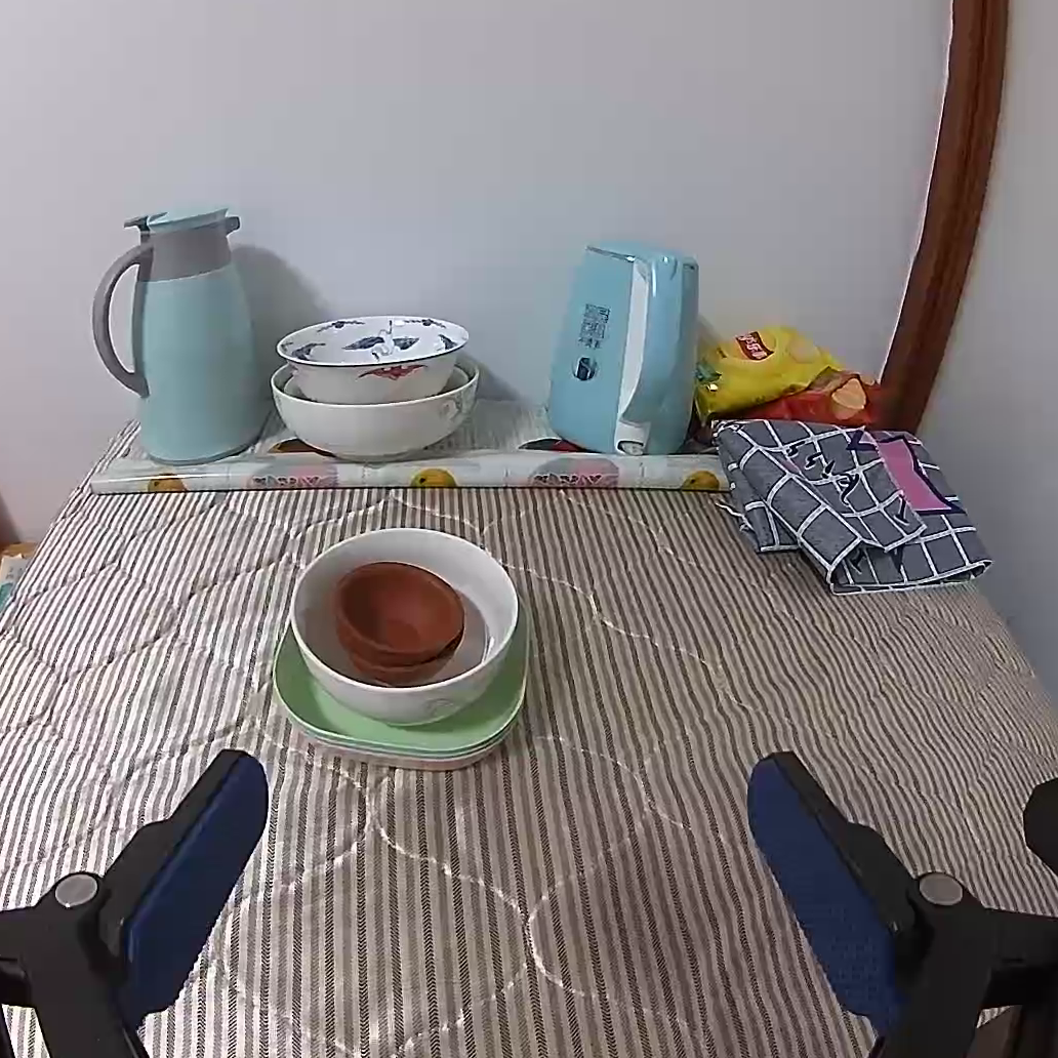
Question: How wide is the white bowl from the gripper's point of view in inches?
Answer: 4.7 inches.

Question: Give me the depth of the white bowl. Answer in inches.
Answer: 11.7 inches.

